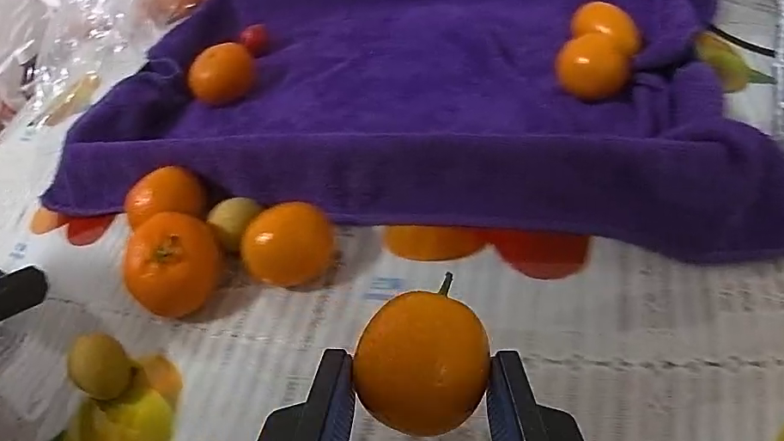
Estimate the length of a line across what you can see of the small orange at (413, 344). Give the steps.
Physical size ~ 3.2 cm
Edges: (394, 297), (450, 431)
Size in pixels = sqrt((450 - 394)**2 + (431 - 297)**2) = 145 px
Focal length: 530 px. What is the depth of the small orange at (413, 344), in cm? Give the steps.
Distance from the camera = focal length * physical size / size in pixels = 530 * 3.2 / 145 = 11.7 cm
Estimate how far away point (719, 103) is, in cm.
18.4
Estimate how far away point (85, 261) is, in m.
0.242
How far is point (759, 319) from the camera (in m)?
0.157
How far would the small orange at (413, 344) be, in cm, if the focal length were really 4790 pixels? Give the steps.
Distance from the camera = focal length * physical size / size in pixels = 4790 * 3.2 / 145 = 105.7 cm
